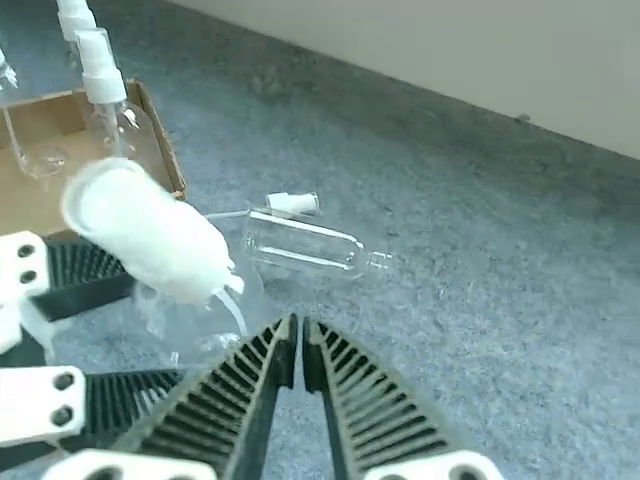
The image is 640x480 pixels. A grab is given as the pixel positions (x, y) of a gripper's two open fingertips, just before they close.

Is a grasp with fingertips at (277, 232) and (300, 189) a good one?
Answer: Yes

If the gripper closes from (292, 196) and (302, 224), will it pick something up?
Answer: Yes

